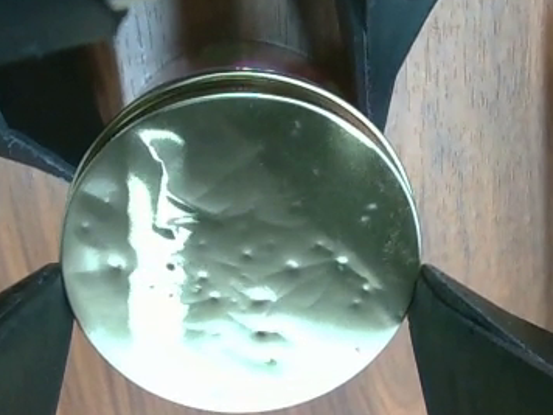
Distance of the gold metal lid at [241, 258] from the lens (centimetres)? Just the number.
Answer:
14
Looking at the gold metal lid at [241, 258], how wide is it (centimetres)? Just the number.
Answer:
8
